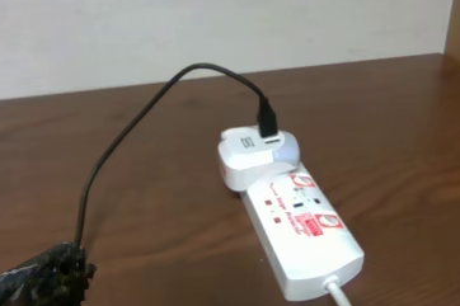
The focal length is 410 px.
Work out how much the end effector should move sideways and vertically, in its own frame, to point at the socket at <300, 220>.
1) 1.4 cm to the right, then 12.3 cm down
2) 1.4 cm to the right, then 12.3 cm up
1

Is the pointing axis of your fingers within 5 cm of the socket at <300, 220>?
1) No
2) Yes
1

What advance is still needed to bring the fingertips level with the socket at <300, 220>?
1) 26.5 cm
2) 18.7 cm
2

